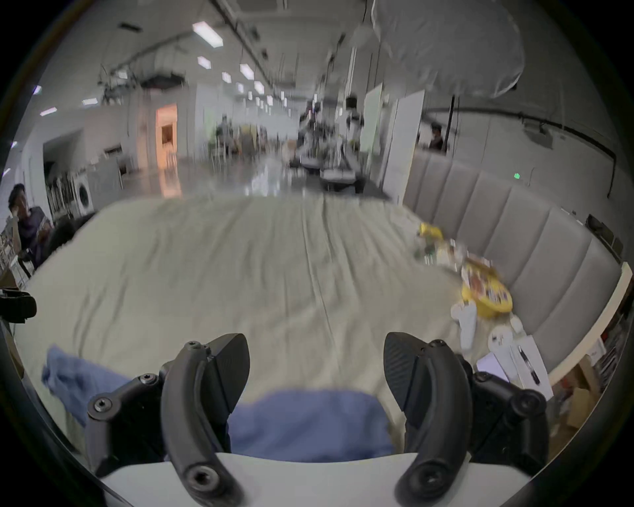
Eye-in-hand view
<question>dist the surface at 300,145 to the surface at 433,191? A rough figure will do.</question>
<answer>386 cm</answer>
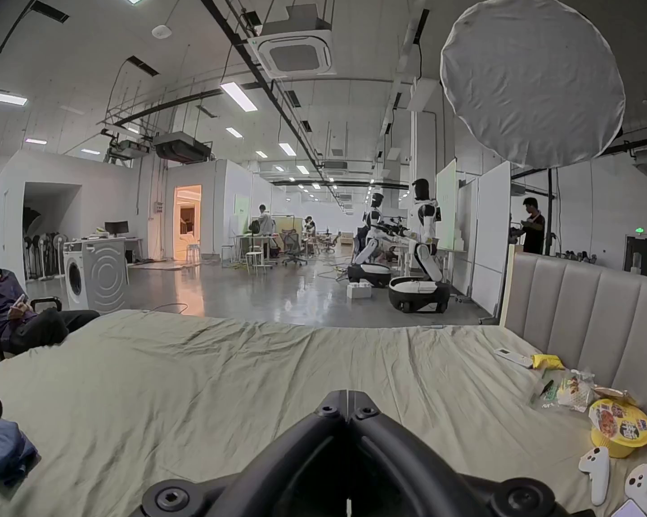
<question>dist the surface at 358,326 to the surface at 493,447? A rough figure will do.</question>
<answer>209 cm</answer>
